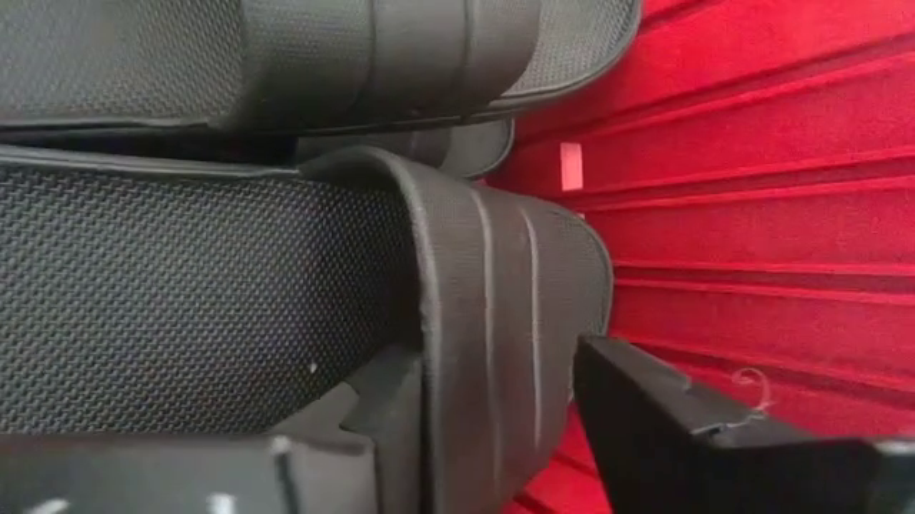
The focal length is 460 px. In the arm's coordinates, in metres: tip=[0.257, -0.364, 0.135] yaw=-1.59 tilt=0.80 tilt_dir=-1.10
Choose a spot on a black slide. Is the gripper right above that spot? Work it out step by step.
Black slide: at (486, 329)
Going straight down, the gripper lands at: (498, 336)
Gap right in the picture ≈ -0.005 m
Gap up in the picture ≈ 0.002 m
Picture right, in the arm's axes = (cos(yaw), sin(yaw)) = (cos(-1.59), sin(-1.59)) = (-0.019, -1.000)
Picture up, in the arm's axes = (-sin(yaw), cos(yaw)) = (1.000, -0.019)
Move = gap right × picture right + gap up × picture up = -0.005 × (-0.019, -1.000) + 0.002 × (1.000, -0.019) = (0.002, 0.005) m
Goal = tip + move = (0.257, -0.364) + (0.002, 0.005) = (0.259, -0.359) m
Distance to move = √(0.002² + 0.005²) = 0.005 m
Lined up (within 0.02 m)? 0.005 < 0.02, so yes
